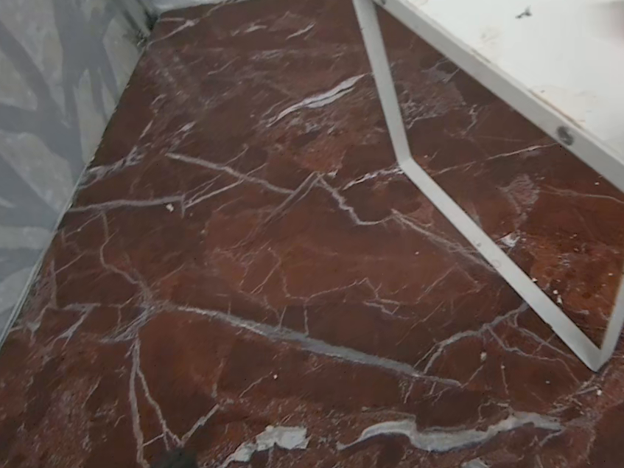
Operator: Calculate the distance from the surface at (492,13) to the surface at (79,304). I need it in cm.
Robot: 35.9
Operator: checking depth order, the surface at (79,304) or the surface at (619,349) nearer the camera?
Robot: surface at (619,349)
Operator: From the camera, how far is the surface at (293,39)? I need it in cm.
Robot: 53.4
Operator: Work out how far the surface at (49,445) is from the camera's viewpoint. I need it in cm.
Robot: 37.4
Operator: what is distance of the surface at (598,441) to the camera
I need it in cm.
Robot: 24.5
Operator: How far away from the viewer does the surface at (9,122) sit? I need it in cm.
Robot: 53.8
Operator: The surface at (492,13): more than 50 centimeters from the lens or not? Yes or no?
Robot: no
